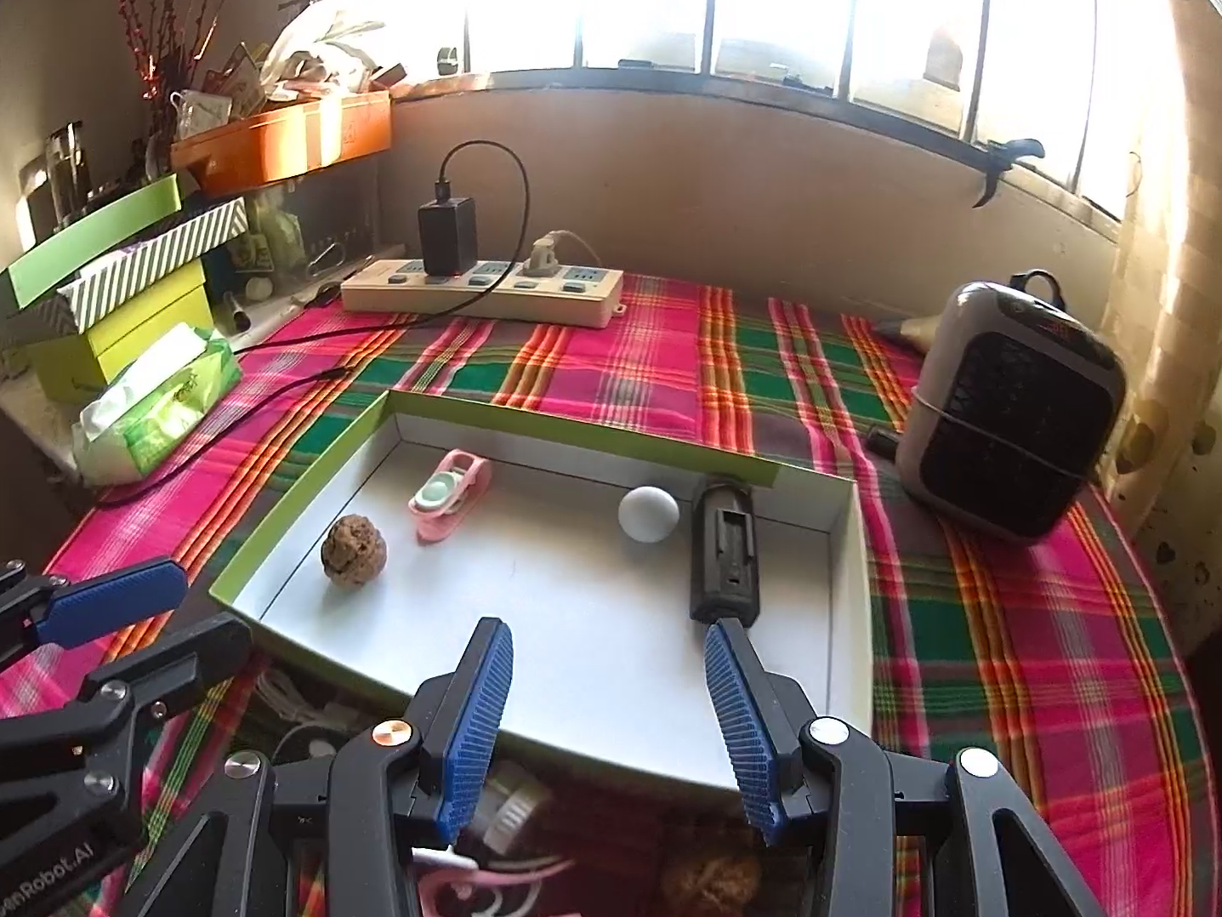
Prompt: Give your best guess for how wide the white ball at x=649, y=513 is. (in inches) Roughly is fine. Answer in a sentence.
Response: Edge to edge, the white ball at x=649, y=513 spans 1 inch.

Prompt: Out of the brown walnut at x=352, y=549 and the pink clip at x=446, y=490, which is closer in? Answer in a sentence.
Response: In the comparison between the brown walnut at x=352, y=549 and the pink clip at x=446, y=490, the closer to the camera is the brown walnut.

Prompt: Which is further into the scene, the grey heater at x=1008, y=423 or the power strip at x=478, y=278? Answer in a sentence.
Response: For the grey heater at x=1008, y=423 versus the power strip at x=478, y=278, the deeper object is the power strip.

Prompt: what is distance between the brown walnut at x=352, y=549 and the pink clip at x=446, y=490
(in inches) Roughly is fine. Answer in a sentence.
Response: distance from the brown walnut at x=352, y=549 to the pink clip at x=446, y=490 is roughly 2 inches

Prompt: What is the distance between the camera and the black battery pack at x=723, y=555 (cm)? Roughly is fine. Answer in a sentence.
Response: In this image, the depth of the black battery pack at x=723, y=555 is roughly 20 centimeters.

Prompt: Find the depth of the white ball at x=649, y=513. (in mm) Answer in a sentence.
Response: Along the camera's viewing axis, the white ball at x=649, y=513 is 221 millimeters out.

